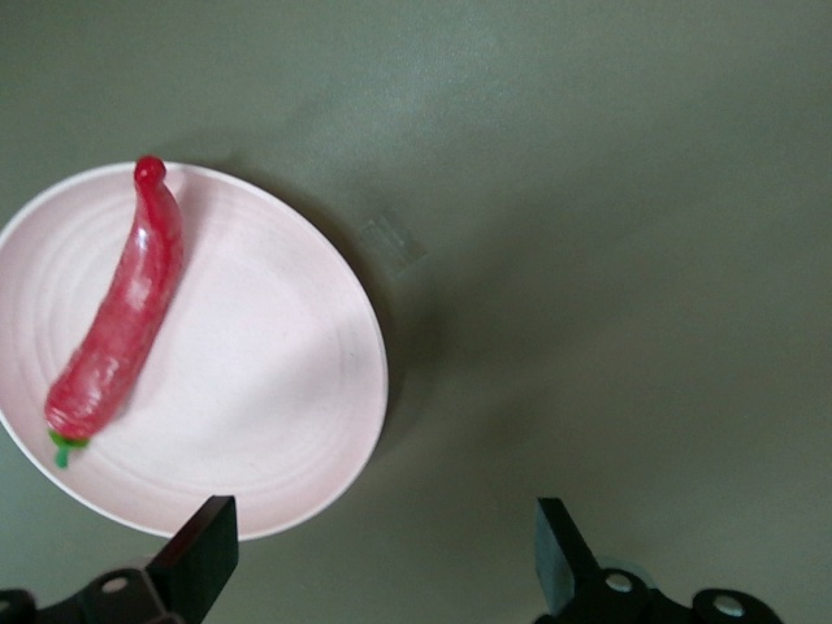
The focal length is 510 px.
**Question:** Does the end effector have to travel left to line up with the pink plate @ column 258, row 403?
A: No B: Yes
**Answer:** B

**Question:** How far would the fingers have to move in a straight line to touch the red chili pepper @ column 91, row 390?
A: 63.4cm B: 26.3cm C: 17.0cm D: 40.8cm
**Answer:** C

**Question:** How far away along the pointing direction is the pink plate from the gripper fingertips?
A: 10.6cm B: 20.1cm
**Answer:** A

